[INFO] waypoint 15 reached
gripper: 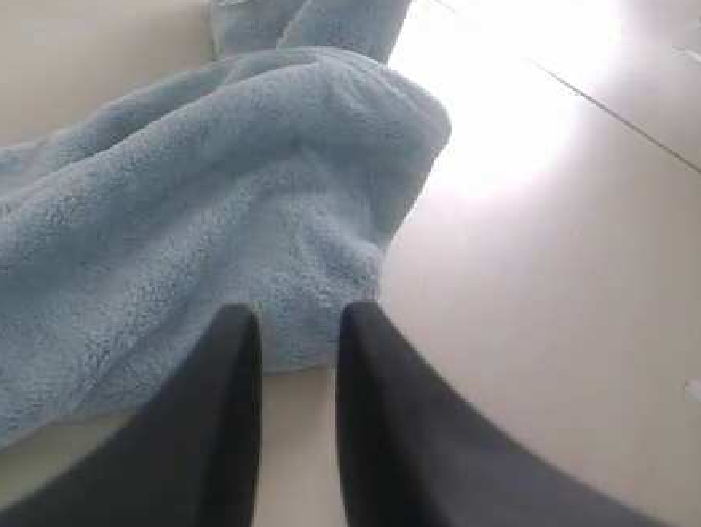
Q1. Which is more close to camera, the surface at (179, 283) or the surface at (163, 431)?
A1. The surface at (163, 431) is in front.

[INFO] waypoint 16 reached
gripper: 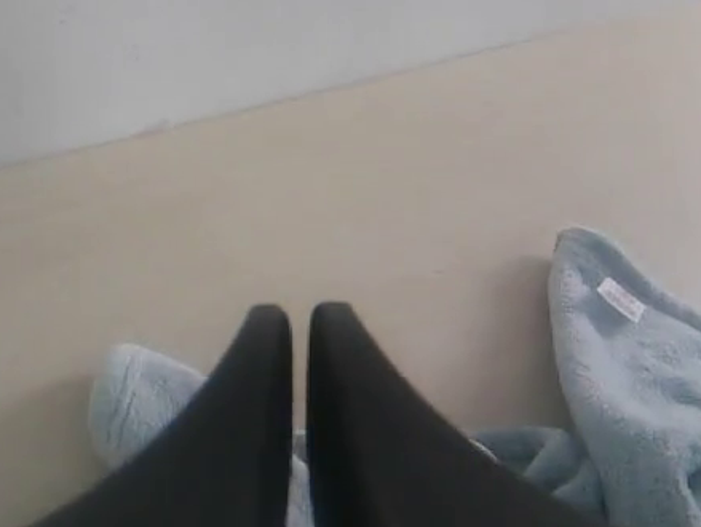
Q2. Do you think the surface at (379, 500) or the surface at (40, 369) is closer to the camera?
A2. The surface at (379, 500) sits closer.

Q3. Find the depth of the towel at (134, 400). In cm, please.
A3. Somewhere near 43.4cm.

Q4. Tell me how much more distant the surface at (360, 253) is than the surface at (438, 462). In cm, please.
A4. By about 49.8cm.

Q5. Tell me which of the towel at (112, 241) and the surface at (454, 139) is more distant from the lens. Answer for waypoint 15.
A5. Probably the surface at (454, 139).

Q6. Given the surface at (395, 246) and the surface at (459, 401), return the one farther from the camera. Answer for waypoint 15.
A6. The surface at (395, 246) lies farther out.

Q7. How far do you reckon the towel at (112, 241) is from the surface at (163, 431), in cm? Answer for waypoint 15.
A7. Just about 23.8cm.

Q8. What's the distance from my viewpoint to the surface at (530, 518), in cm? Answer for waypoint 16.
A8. About 6.5cm.

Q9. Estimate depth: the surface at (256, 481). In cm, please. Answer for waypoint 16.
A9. The depth is 7.0cm.

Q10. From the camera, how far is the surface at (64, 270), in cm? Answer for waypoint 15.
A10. The depth is 30.1cm.

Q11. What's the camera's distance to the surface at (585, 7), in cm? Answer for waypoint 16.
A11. 88.2cm, roughly.

